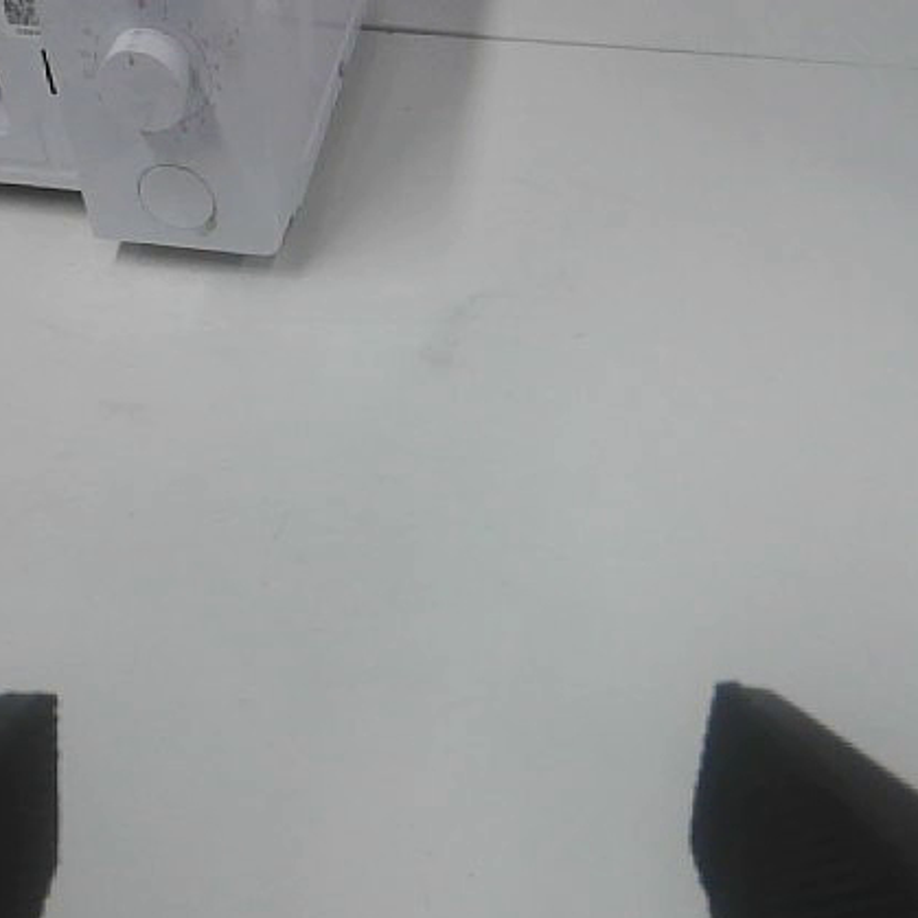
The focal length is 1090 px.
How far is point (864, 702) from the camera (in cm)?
39.0
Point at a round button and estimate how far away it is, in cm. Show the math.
Position in the image: (176, 196)
Endpoints: (141, 197), (213, 197)
Apparent size = 213 − 141 = 72 px
Physical size ≈ 3.4 cm
Distance from the camera = focal length × physical size ÷ apparent size = 1090 × 3.4 ÷ 72 = 51.5 cm
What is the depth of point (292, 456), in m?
0.463
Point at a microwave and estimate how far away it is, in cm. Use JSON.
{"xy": [176, 110], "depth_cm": 44.9}
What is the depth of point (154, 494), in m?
0.451
